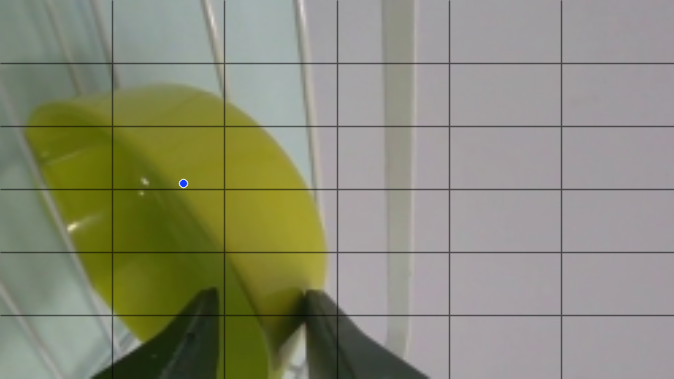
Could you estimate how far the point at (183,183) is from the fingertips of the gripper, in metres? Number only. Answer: 0.04
